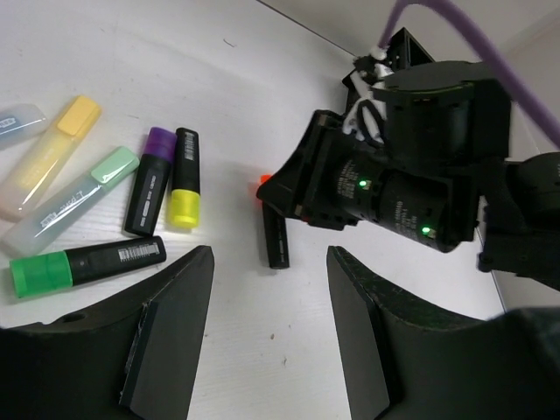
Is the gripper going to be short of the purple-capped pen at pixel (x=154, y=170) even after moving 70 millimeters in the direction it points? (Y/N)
Y
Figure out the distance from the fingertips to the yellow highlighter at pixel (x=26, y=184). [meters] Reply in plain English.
The gap between the jaw tips and the yellow highlighter at pixel (x=26, y=184) is about 0.207 meters.
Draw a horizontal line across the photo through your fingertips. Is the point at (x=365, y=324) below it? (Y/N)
Y.
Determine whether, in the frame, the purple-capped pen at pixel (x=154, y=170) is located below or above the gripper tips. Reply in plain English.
In the frame, the purple-capped pen at pixel (x=154, y=170) is above the gripper tips.
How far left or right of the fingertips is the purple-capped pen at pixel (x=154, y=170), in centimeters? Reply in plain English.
The lateral offset of the purple-capped pen at pixel (x=154, y=170) from the gripper fingertips is 10.8 centimeters to the left.
